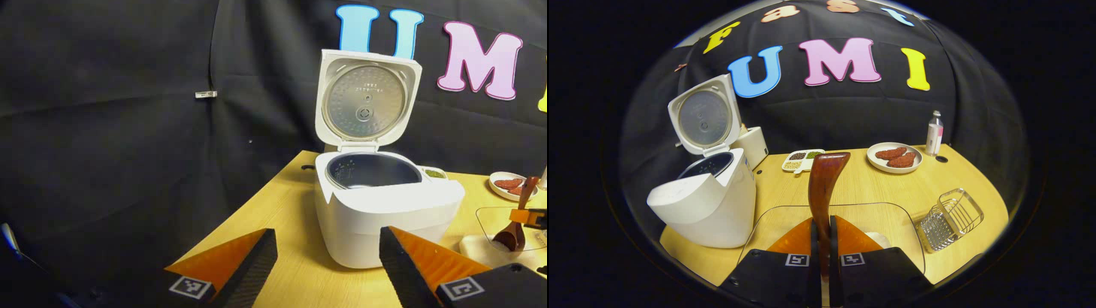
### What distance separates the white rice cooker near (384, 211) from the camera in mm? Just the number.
284

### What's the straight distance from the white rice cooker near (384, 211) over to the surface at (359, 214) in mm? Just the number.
34

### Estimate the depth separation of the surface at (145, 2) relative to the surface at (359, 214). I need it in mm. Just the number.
241

